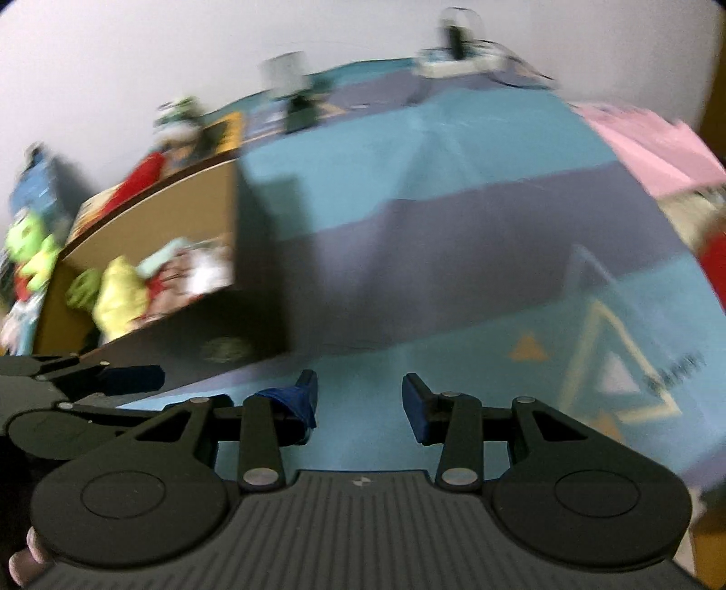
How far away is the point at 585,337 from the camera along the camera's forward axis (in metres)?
0.25

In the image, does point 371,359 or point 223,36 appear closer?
point 371,359

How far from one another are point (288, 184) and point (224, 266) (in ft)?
0.63

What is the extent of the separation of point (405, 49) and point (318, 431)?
0.68m

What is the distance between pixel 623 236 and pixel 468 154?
0.22 m

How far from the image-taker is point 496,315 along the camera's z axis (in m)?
0.28

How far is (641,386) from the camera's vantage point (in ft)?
0.69

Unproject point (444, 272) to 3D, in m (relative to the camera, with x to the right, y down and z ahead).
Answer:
(0.076, -0.021, 0.314)

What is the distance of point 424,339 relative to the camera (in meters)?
0.28

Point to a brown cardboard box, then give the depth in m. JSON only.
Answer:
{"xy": [182, 213], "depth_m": 0.370}

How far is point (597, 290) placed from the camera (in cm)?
26.8

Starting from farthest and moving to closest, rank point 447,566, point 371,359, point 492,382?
point 371,359, point 492,382, point 447,566

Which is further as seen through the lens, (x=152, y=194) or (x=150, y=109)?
(x=150, y=109)

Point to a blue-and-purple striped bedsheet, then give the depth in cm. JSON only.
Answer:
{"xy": [454, 191], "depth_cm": 36.8}

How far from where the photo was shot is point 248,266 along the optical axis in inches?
10.35

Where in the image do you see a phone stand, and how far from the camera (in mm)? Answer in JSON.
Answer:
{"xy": [295, 105], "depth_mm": 558}

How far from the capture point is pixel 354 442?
0.818ft

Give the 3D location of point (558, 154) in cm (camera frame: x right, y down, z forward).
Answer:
(26.0, -18.8, 37.1)

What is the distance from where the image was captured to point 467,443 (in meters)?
0.07

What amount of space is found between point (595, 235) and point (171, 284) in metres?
0.43
